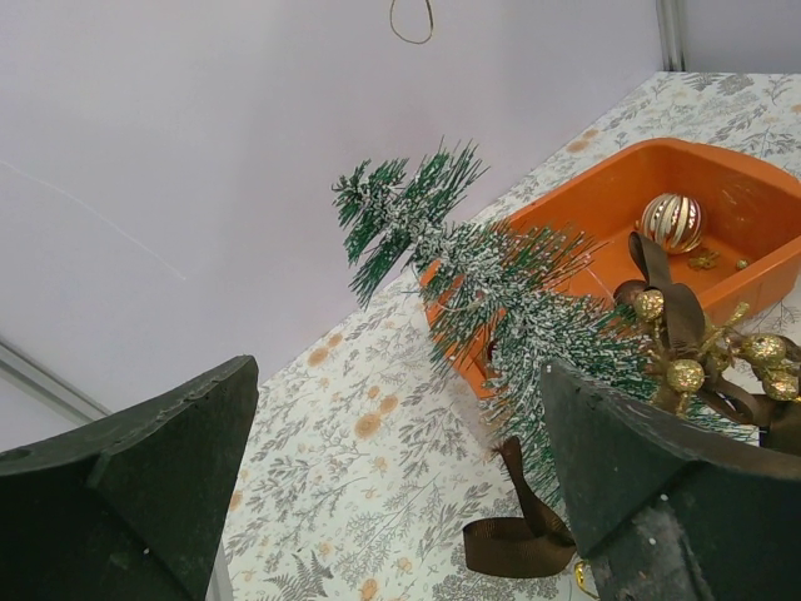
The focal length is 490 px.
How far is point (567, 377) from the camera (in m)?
0.125
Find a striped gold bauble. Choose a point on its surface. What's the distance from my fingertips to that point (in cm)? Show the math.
Where the fingertips would meet: pixel (396, 368), depth: about 14.9 cm
Striped gold bauble: pixel (672, 222), depth: about 57.4 cm
Ahead = object depth - fingertip depth = 57.4 - 14.9 = 42.5 cm
Right of the fingertips: about 32.2 cm
Down from the fingertips: about -11.8 cm
Straight-line distance = sqrt(ahead^2 + right^2 + down^2) = sqrt(42.5^2 + 32.2^2 + (-11.8)^2) = 54.6 cm
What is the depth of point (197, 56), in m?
0.603
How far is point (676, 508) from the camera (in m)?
0.075
